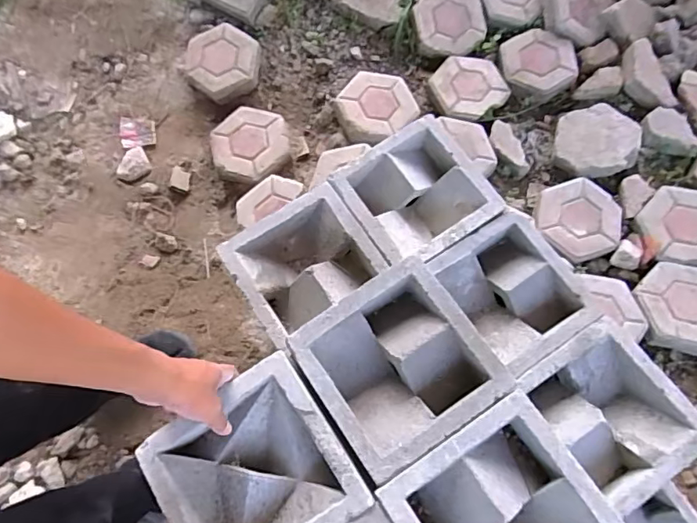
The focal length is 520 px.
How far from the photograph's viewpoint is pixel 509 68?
4.856ft

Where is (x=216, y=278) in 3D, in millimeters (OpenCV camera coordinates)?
(-330, 42, 1303)

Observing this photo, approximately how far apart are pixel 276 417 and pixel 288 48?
3.815ft

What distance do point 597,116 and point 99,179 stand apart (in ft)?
4.40

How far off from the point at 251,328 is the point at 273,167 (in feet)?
1.39

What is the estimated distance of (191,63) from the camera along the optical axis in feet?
4.74

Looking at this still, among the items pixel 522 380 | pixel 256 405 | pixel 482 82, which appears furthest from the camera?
pixel 482 82

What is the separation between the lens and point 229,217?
133.7 cm

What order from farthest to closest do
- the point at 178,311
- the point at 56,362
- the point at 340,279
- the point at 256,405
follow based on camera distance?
the point at 178,311
the point at 340,279
the point at 256,405
the point at 56,362

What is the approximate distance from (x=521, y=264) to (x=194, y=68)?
1.07m

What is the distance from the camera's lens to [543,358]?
0.72 m

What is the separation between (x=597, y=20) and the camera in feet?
4.97

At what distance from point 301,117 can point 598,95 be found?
824 mm

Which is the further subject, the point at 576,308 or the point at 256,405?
the point at 576,308

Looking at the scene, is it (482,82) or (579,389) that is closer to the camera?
(579,389)

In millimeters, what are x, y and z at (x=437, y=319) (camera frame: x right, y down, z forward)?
(109, 71, 639)

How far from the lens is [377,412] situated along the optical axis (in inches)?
24.88

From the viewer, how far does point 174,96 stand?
1463mm

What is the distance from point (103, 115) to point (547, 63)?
1.26m

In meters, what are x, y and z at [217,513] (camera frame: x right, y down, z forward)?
(-0.153, 0.293, 0.605)

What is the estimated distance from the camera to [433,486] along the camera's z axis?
0.59m

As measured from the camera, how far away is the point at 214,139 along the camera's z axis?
136.8cm
